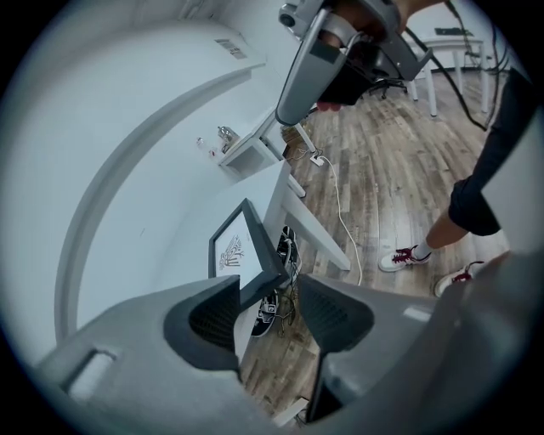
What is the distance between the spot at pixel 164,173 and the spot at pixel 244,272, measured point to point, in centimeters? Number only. 118.5
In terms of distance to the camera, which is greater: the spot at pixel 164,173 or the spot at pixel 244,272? spot at pixel 164,173
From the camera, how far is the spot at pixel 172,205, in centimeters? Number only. 89.7
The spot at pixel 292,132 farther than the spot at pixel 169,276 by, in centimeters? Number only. 142.9
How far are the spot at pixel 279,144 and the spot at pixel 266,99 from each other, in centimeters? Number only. 86.8
